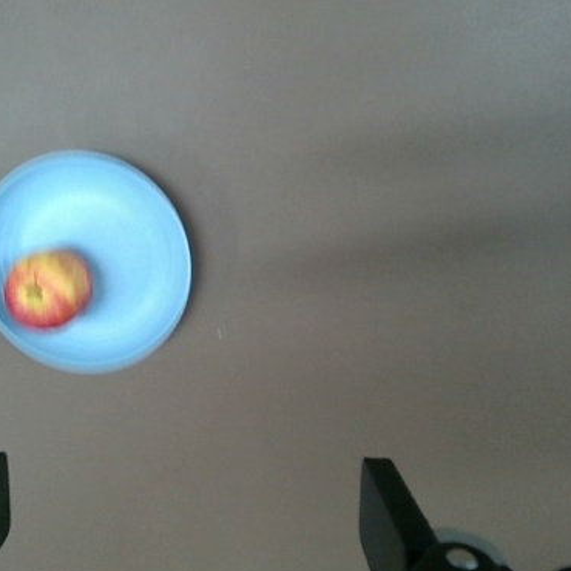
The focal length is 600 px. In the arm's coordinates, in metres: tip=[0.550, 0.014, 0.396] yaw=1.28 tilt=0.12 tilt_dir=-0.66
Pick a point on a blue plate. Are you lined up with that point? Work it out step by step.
Blue plate: pixel (84, 201)
Going straight down, the gripper lands at: (231, 248)
Error right in the image ≈ -0.134 m
Error up in the image ≈ 0.046 m
Image right, in the arm's axes = (cos(yaw), sin(yaw)) = (cos(1.28), sin(1.28)) = (0.287, 0.958)
Image up, in the arm's axes = (-sin(yaw), cos(yaw)) = (-0.958, 0.287)
Move = error right × image right + error up × image up = -0.134 × (0.287, 0.958) + 0.046 × (-0.958, 0.287) = (-0.083, -0.115) m
Target = tip + move = (0.550, 0.014) + (-0.083, -0.115) = (0.467, -0.101) m
Length of the move = √((-0.083)² + (-0.115)²) = 0.142 m
Lined up (within 0.02 m)? 0.142 ≥ 0.02, so no
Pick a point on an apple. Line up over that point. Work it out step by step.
Apple: pixel (50, 286)
Going straight down, the gripper lands at: (231, 248)
Error right in the image ≈ -0.152 m
Error up in the image ≈ -0.020 m
Image right, in the arm's axes = (cos(yaw), sin(yaw)) = (cos(1.28), sin(1.28)) = (0.287, 0.958)
Image up, in the arm's axes = (-sin(yaw), cos(yaw)) = (-0.958, 0.287)
Move = error right × image right + error up × image up = -0.152 × (0.287, 0.958) + (-0.020) × (-0.958, 0.287) = (-0.024, -0.151) m
Target = tip + move = (0.550, 0.014) + (-0.024, -0.151) = (0.526, -0.137) m
Length of the move = √((-0.024)² + (-0.151)²) = 0.153 m
Lined up before moving (within 0.02 m)? 0.153 ≥ 0.02, so no
